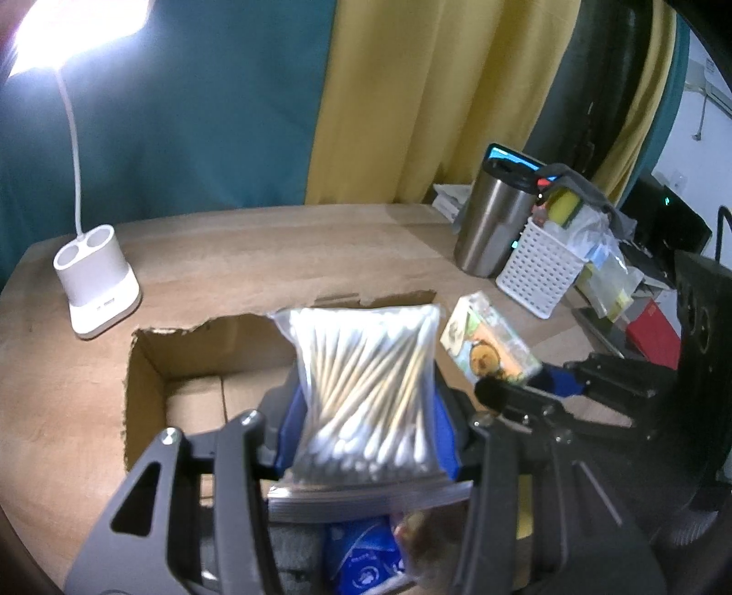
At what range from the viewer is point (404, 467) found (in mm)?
91

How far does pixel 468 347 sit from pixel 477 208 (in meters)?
0.245

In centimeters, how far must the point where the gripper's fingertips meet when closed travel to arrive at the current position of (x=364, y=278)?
22.8

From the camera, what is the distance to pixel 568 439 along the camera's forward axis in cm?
6.2

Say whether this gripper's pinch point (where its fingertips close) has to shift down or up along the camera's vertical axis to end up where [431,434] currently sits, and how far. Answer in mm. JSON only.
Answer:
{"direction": "down", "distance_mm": 19}

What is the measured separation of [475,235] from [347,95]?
0.268 meters

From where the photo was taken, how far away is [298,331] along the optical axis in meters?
0.107

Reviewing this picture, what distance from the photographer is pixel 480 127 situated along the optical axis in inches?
17.63

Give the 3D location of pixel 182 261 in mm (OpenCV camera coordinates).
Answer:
(-237, -45, 309)

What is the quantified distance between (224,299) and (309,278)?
0.105m

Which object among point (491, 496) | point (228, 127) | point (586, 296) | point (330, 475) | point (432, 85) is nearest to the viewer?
point (491, 496)

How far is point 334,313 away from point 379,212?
0.405 meters

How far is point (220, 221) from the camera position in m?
0.385

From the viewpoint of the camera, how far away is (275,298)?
0.985 feet

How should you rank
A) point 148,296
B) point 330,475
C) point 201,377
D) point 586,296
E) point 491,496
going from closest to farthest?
point 491,496, point 330,475, point 201,377, point 148,296, point 586,296

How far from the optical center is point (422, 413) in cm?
10.2

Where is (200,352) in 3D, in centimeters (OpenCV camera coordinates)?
(-13.0, 4.4, 19.1)

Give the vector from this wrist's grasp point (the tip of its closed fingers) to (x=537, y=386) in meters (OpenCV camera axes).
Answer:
(0.103, 0.018, 0.008)

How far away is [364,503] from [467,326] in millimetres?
115

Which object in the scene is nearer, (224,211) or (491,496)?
(491,496)

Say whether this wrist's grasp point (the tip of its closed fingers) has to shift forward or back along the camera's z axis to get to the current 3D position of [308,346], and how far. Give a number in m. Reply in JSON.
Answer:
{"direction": "back", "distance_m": 0.027}

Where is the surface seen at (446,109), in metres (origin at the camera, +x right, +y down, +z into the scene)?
(0.146, -0.335, 0.408)

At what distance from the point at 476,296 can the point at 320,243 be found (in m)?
0.266

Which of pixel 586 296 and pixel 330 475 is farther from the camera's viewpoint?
pixel 586 296

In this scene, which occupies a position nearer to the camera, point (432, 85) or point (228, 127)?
point (228, 127)

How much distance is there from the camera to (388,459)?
91 millimetres

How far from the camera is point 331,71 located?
28.7cm
